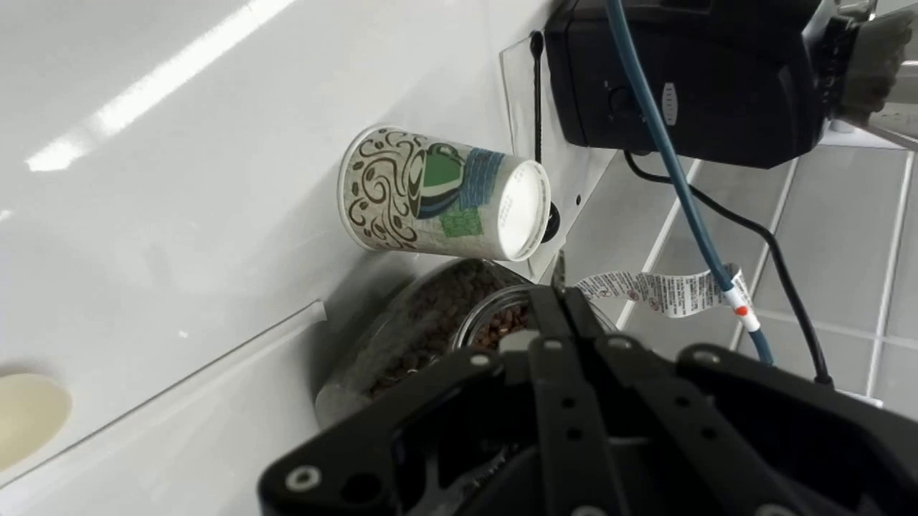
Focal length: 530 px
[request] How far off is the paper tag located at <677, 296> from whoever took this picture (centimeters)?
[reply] Roughly 41.2cm
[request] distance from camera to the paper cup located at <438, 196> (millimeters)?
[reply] Roughly 307mm
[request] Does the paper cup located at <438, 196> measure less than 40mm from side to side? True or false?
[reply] False
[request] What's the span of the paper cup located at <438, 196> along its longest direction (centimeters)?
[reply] Roughly 13.6cm
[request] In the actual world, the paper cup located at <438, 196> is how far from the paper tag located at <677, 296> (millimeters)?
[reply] Roughly 220mm
